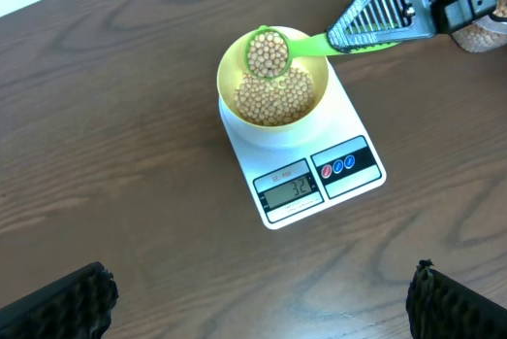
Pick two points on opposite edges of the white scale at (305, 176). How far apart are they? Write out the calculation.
True size ≈ 15.0 cm
Edges: (241, 168), (358, 119)
Apparent size = √((358 - 241)² + (168 - 119)²) = 127 px
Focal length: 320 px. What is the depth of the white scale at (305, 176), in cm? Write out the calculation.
Distance = focal length · true size / apparent size = 320 · 15.0 / 127 = 37.8 cm
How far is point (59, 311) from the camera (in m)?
0.072
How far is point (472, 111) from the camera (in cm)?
38.6
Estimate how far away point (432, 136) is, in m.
0.382
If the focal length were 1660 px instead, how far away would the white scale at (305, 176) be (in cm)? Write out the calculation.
Distance = focal length · true size / apparent size = 1660 · 15.0 / 127 = 196.1 cm
